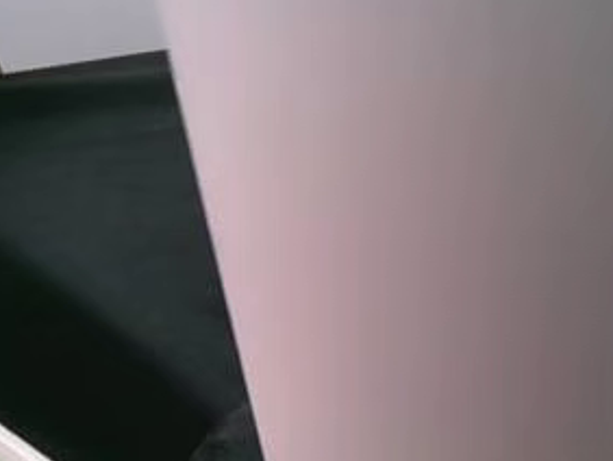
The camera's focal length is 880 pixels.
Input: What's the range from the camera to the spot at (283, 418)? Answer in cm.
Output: Its depth is about 5.5 cm.
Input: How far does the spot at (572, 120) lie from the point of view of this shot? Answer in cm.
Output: Around 4.6 cm.
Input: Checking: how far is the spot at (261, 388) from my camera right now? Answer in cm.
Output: The spot at (261, 388) sits about 5.6 cm away.
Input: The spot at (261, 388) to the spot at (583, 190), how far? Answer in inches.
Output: Looks like 0.9 in.
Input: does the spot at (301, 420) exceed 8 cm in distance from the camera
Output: no
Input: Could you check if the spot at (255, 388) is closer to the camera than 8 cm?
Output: yes
